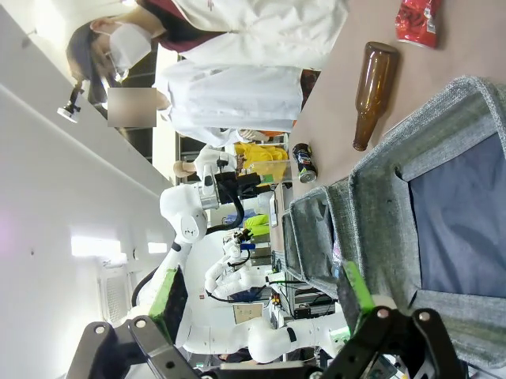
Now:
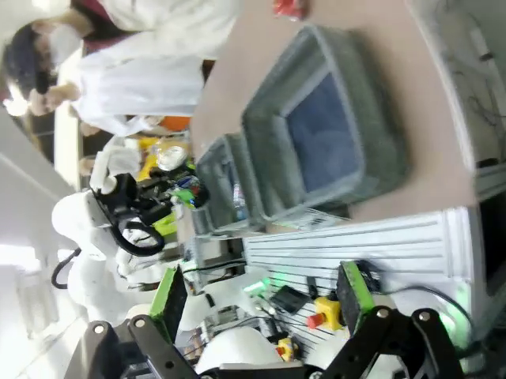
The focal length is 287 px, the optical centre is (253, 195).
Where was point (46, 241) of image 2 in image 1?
[137, 233]
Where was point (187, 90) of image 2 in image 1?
[285, 103]
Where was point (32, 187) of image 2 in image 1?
[123, 182]
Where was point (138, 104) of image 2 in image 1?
[231, 117]
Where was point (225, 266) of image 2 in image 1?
hidden
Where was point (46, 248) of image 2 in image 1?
[135, 240]
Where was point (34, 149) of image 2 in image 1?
[130, 145]
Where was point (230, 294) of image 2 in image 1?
[314, 334]
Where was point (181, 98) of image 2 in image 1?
[279, 111]
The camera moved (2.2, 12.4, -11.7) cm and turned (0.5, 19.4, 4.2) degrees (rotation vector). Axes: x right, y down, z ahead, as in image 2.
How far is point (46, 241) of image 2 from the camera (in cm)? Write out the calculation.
In image 1: (137, 233)
Lens distortion: too large to triangulate
Depth: about 295.9 cm
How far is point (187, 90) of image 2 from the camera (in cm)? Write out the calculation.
In image 1: (285, 103)
Lens distortion: too large to triangulate
Depth: about 133.2 cm
